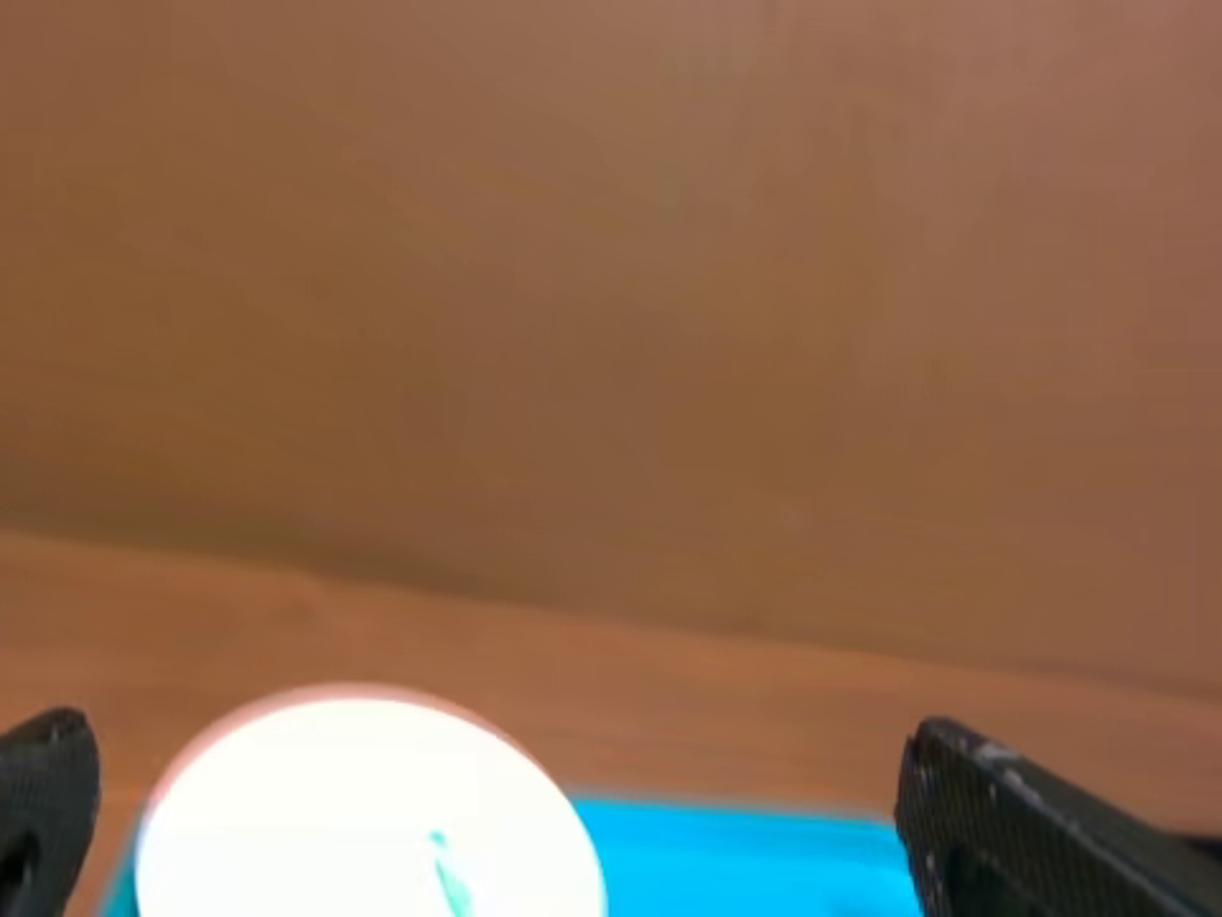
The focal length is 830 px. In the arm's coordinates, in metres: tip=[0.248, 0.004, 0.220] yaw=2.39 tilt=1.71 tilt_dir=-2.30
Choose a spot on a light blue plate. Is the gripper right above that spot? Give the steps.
Light blue plate: pixel (696, 862)
Going straight down, the gripper lands: below the picture
Gap right in the picture: about 0.151 m
Gap up in the picture: about 0.246 m
Picture right, in the arm's axes = (cos(yaw), sin(yaw)) = (cos(2.39), sin(2.39)) = (-0.731, 0.683)
Picture up, in the arm's axes = (-sin(yaw), cos(yaw)) = (-0.683, -0.731)
Move = gap right * picture right + gap up * picture up = 0.151 * (-0.731, 0.683) + 0.246 * (-0.683, -0.731) = (-0.278, -0.077) m
Target = tip + move = (0.248, 0.004) + (-0.278, -0.077) = (-0.030, -0.073) m
Length of the move = sqrt((-0.278)^2 + (-0.077)^2) = 0.288 m
Lined up (within 0.02 m)? 0.288 >= 0.02, so no
